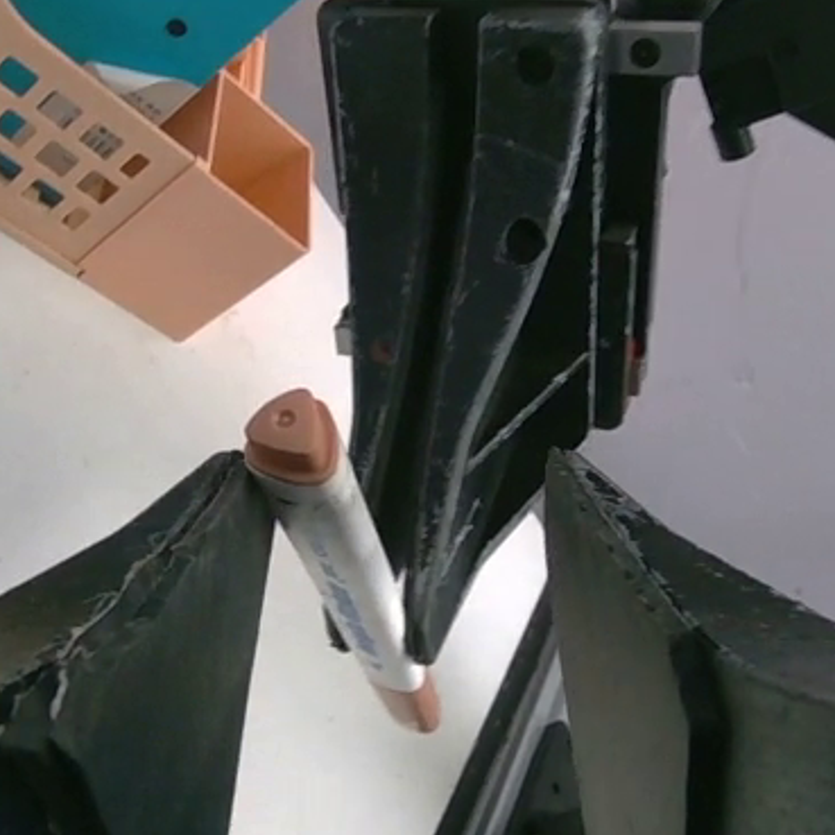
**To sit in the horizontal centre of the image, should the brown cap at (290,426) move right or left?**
right

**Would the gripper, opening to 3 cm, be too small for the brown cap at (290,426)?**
no

